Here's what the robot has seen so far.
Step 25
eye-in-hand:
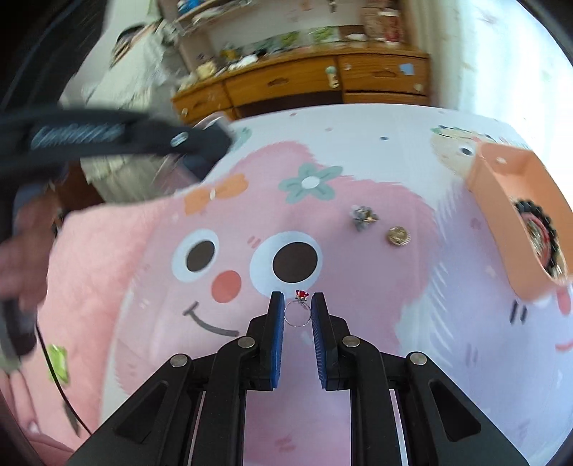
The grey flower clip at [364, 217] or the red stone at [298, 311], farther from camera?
the grey flower clip
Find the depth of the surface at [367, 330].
13.4 cm
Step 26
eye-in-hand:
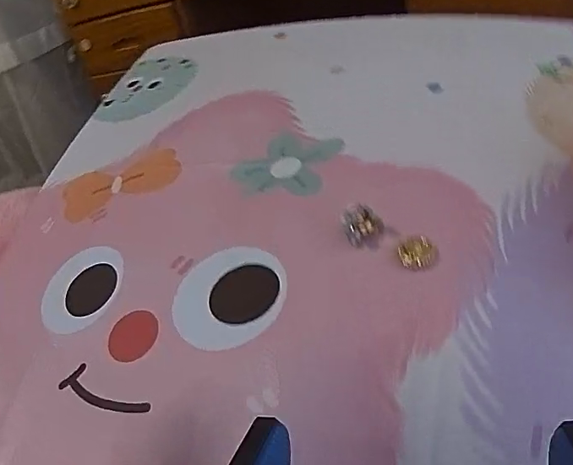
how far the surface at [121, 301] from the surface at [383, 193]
18.0 cm
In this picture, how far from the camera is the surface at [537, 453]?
19.3 cm
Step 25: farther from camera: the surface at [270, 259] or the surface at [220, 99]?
the surface at [220, 99]
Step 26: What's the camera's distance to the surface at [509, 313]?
24.6 cm
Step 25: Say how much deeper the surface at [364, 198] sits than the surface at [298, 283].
3.2 cm
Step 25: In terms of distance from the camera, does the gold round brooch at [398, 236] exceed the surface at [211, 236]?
no
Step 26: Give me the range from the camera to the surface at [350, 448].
22.0 cm
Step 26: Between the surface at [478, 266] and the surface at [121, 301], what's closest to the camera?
the surface at [478, 266]
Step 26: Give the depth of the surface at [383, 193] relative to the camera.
32.8 cm
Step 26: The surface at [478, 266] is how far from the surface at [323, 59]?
28.2 cm
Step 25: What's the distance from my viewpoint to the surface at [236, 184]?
25.3 cm
